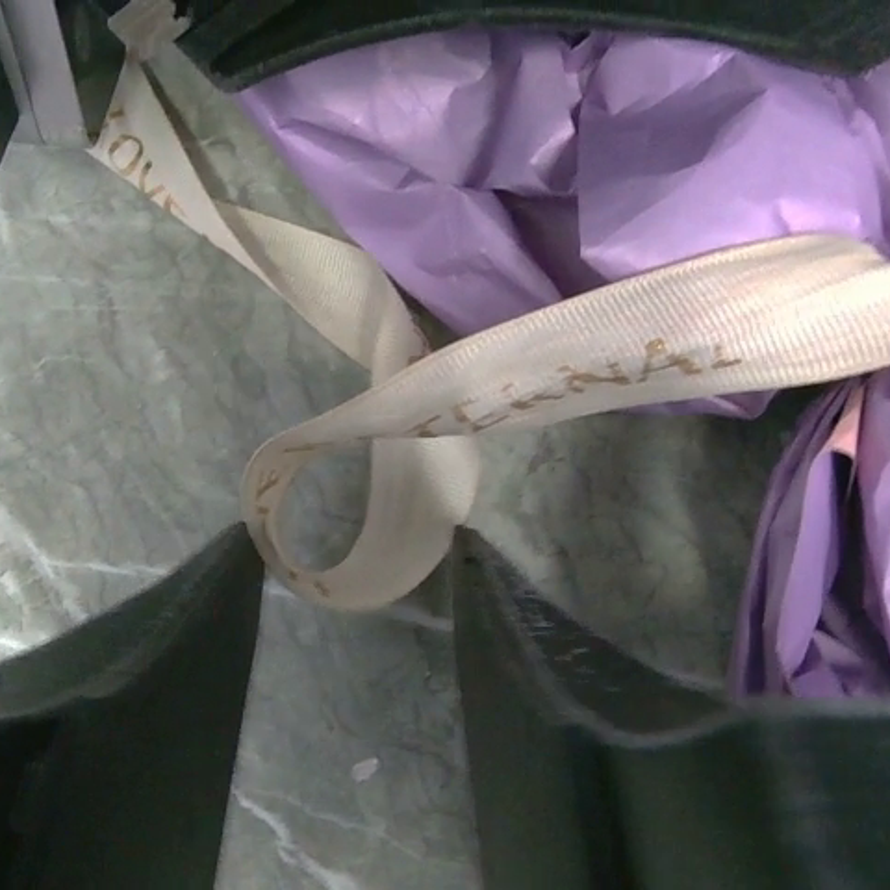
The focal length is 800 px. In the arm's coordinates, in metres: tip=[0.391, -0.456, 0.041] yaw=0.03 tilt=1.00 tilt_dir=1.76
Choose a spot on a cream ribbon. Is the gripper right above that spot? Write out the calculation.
Cream ribbon: pixel (792, 310)
Going straight down, the gripper lands at: (381, 541)
Gap right in the image ≈ 0.069 m
Gap up in the image ≈ 0.032 m
Image right, in the arm's axes = (cos(yaw), sin(yaw)) = (cos(0.03), sin(0.03)) = (1.000, 0.030)
Image up, in the arm's axes = (-sin(yaw), cos(yaw)) = (-0.030, 1.000)
Move = gap right × image right + gap up × image up = 0.069 × (1.000, 0.030) + 0.032 × (-0.030, 1.000) = (0.068, 0.034) m
Target = tip + move = (0.391, -0.456) + (0.068, 0.034) = (0.459, -0.422) m
Distance to move = √(0.068² + 0.034²) = 0.076 m
Lined up (within 0.02 m)? 0.076 ≥ 0.02, so no
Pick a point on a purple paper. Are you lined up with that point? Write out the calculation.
Purple paper: pixel (531, 162)
Going straight down, the gripper lands at: (381, 541)
Gap right in the image ≈ 0.033 m
Gap up in the image ≈ 0.067 m
Image right, in the arm's axes = (cos(yaw), sin(yaw)) = (cos(0.03), sin(0.03)) = (1.000, 0.030)
Image up, in the arm's axes = (-sin(yaw), cos(yaw)) = (-0.030, 1.000)
Move = gap right × image right + gap up × image up = 0.033 × (1.000, 0.030) + 0.067 × (-0.030, 1.000) = (0.031, 0.068) m
Target = tip + move = (0.391, -0.456) + (0.031, 0.068) = (0.422, -0.388) m
Distance to move = √(0.031² + 0.068²) = 0.075 m
Lined up (within 0.02 m)? 0.075 ≥ 0.02, so no
